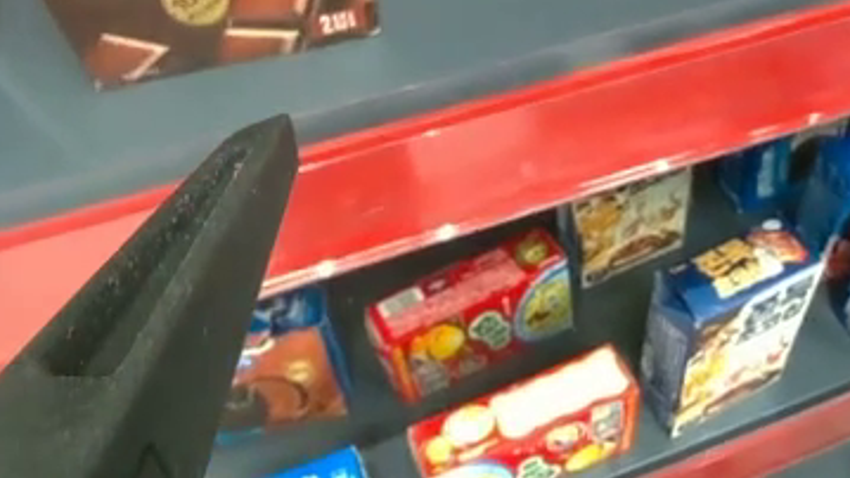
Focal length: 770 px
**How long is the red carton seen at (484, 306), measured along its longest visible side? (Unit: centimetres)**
15.7 centimeters

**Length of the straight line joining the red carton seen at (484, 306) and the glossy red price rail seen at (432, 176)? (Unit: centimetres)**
35.3 centimeters

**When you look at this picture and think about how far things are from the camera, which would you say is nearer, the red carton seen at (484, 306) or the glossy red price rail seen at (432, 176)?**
the glossy red price rail

